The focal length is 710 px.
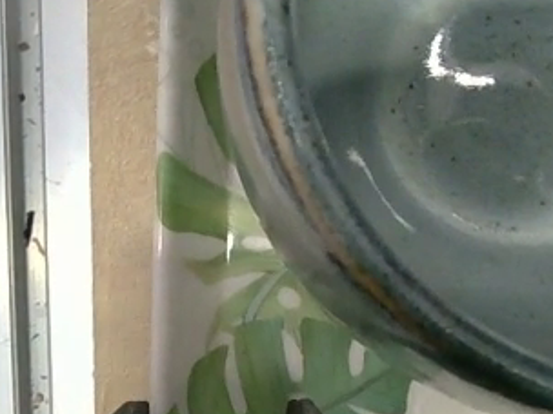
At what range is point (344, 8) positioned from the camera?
119 mm

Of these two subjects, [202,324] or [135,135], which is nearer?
[202,324]

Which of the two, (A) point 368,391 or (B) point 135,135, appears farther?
(B) point 135,135

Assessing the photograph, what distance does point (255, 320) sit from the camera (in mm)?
140

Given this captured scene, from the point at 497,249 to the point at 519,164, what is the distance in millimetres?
16

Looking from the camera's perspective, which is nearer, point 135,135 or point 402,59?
point 402,59

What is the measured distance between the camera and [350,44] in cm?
12.2

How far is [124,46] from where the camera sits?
0.177m

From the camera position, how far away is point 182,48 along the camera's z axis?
5.48 inches

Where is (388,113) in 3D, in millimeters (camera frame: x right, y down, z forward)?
(20, -16, 129)

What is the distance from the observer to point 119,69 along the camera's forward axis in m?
0.177

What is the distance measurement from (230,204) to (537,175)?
5.7 cm

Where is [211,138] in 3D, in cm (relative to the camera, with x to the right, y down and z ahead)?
(-1.2, -1.3, 13.9)

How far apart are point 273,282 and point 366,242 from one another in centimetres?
6.6

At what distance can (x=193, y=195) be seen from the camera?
138 mm

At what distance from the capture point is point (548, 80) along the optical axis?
0.131 m

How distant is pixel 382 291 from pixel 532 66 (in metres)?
0.073

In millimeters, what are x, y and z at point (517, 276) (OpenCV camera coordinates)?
(42, 12, 124)

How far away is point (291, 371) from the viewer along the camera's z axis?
14.1 cm

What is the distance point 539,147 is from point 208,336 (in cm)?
7.1
